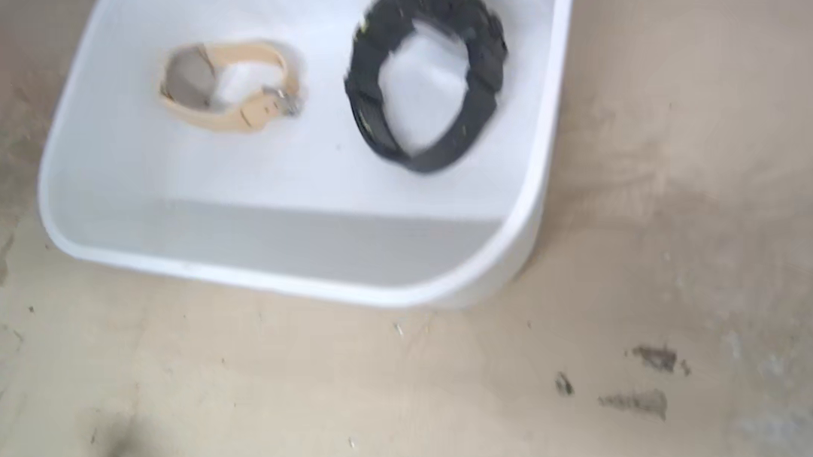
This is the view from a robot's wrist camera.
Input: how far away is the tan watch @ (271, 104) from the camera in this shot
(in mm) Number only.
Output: 279
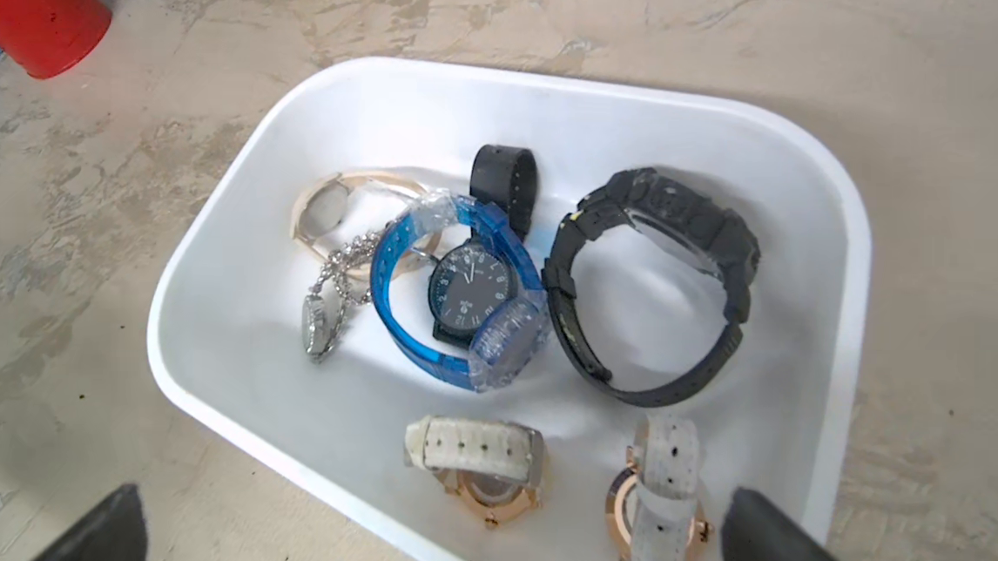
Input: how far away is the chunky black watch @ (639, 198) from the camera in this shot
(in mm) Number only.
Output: 217
